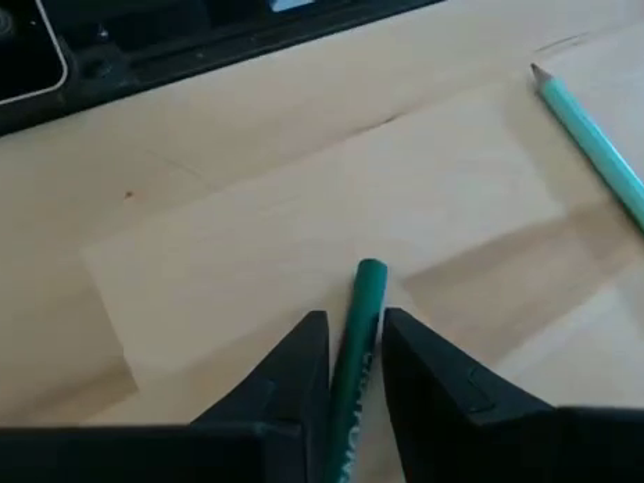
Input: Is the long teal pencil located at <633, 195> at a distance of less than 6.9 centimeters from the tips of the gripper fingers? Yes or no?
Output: no
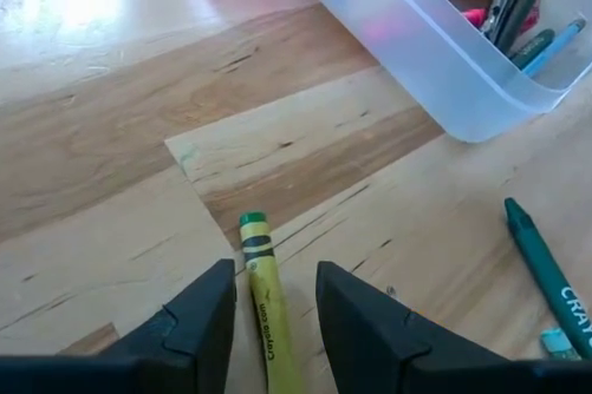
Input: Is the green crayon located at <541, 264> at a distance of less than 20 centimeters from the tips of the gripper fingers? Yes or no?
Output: yes
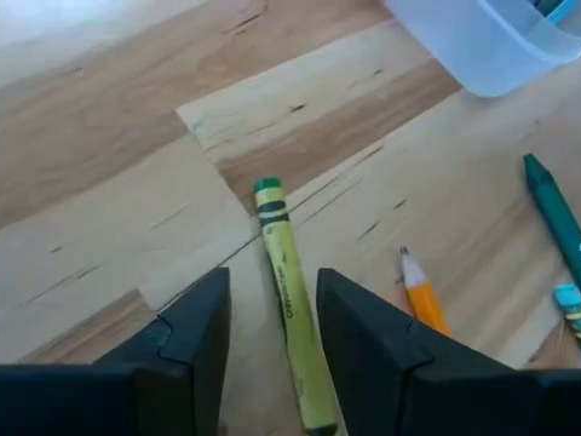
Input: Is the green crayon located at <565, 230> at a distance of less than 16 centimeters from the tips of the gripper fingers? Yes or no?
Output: yes
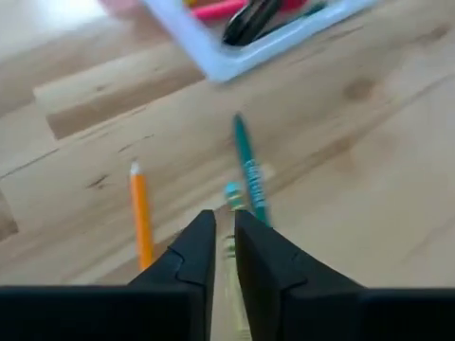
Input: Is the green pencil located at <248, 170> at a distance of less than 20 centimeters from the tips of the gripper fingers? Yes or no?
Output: yes
